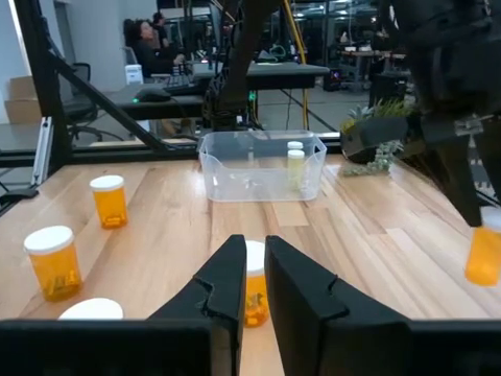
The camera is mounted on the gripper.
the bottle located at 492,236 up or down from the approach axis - Down.
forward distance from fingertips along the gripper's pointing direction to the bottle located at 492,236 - 5.0 in.
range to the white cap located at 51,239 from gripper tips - 11.2 in.
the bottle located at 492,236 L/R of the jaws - Right.
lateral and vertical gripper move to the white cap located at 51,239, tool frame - Left by 7.1 in / down by 4.1 in.
